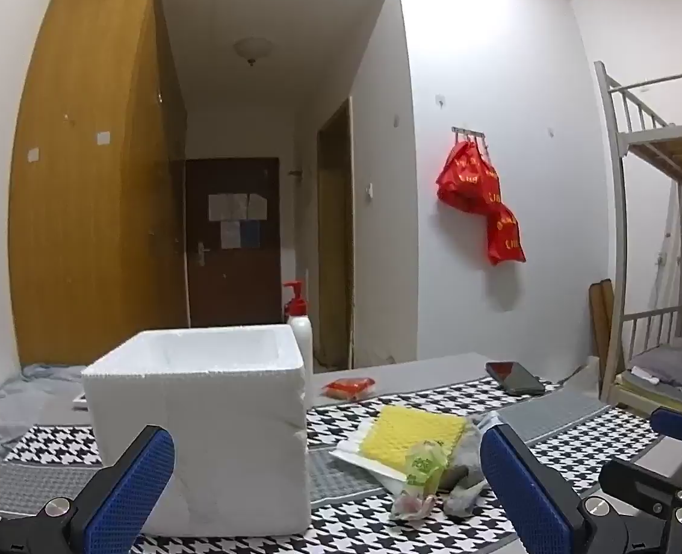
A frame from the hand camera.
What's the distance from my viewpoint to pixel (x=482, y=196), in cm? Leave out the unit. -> 157.3
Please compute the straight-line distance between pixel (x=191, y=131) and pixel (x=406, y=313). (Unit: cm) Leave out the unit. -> 332.7
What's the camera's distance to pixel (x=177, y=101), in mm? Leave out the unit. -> 2789
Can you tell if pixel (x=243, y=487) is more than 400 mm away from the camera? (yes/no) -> no
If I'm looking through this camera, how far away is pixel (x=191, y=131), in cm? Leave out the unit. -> 371.1
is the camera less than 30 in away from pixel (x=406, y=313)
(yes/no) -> no
